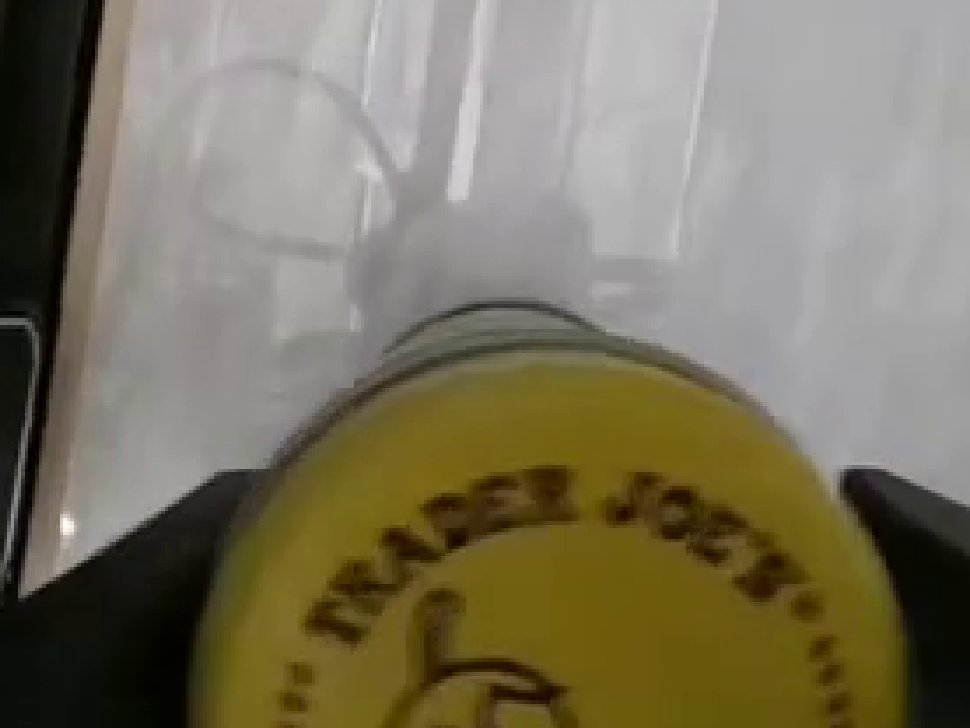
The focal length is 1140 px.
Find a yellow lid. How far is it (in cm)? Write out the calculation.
Location: (544, 635)
Opposite edges: (201, 626), (901, 626)
Span in pixels = 901 - 201 = 700 px
Actual span ≈ 4.7 cm
Distance = focal length × actual span / span in pixels = 1140 × 4.7 / 700 = 7.7 cm
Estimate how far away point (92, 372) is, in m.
0.195
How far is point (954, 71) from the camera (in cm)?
19.0
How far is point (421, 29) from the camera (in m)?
0.192
